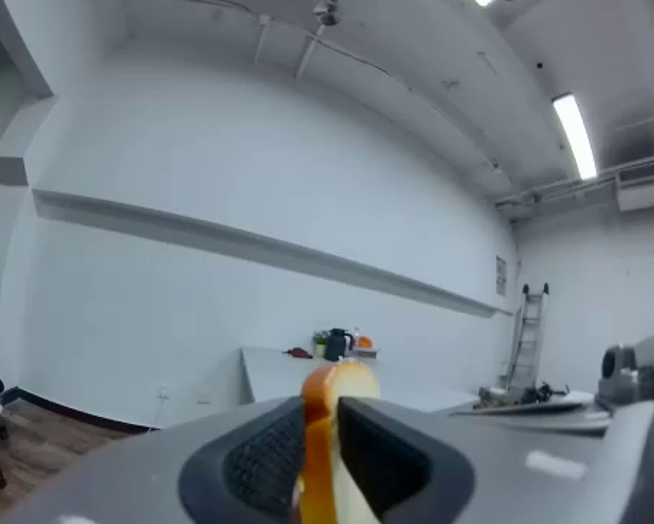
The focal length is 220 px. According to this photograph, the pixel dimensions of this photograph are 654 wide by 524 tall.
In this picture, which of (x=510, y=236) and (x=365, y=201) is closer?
(x=365, y=201)

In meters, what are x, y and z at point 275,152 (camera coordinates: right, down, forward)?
(-0.341, -0.755, 1.413)

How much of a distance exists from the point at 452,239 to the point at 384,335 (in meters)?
1.285

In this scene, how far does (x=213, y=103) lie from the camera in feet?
4.131

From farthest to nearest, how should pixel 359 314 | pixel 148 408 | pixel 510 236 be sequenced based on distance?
pixel 510 236 > pixel 359 314 > pixel 148 408

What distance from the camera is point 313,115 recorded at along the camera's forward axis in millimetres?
1611

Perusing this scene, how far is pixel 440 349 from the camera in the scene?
2049 millimetres

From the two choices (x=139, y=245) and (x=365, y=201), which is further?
(x=365, y=201)

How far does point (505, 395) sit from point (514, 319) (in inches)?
60.16

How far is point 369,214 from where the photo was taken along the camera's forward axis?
169.0 centimetres

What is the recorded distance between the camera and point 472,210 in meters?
2.512

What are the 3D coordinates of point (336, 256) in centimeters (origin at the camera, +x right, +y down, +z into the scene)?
(6.6, -3.6, 152.0)

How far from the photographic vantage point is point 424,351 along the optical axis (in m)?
1.938

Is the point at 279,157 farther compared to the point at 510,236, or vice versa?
the point at 510,236

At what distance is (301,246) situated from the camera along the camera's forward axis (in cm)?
141.2

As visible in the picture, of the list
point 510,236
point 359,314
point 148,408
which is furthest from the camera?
point 510,236

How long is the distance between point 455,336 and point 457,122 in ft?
7.383

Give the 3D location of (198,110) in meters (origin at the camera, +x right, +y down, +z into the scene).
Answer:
(-0.837, -1.050, 1.209)

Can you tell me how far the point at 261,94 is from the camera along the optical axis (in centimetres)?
143.4

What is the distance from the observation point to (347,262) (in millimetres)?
1614

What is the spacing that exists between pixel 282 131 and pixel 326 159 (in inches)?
14.92

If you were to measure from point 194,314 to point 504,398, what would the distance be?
3.158m

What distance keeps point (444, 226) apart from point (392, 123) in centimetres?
117.3
